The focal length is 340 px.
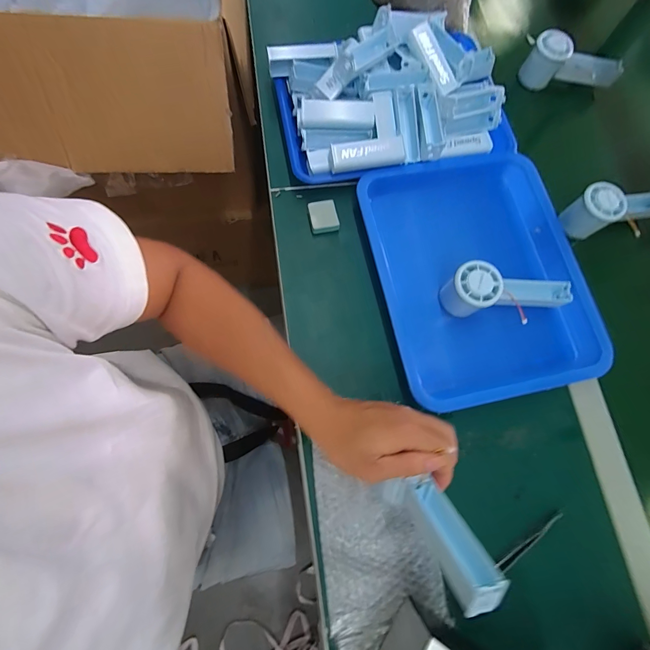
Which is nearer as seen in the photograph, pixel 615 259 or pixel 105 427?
pixel 105 427

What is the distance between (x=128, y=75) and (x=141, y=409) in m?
0.479

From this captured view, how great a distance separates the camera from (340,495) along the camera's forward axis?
39.5 cm

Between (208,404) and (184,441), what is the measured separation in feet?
0.500

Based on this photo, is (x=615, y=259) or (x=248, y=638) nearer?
(x=248, y=638)

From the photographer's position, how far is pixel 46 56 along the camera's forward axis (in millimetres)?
446

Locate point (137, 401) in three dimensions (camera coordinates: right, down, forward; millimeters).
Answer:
(-153, 63, 280)

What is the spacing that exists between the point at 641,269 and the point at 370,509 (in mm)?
1353

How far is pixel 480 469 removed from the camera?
0.412 metres

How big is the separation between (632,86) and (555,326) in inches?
59.22

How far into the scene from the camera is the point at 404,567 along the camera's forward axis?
37.3cm

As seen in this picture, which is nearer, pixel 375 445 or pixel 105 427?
pixel 105 427

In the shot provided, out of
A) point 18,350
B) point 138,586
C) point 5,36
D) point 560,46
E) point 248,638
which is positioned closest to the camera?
point 18,350

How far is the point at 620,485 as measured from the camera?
422 mm

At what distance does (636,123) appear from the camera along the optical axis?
4.521 feet

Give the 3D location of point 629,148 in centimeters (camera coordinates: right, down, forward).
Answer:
(127.4, -73.9, 143.6)

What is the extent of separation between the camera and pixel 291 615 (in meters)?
1.015

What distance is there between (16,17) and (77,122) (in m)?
0.120

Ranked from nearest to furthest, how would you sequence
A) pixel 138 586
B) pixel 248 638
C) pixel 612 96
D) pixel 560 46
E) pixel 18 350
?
pixel 18 350 → pixel 138 586 → pixel 560 46 → pixel 248 638 → pixel 612 96

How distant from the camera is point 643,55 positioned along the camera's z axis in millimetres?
1204

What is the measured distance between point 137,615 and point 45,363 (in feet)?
0.701

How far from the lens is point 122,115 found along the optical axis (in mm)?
520

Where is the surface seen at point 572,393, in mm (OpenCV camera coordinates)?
(337, 94, 468)
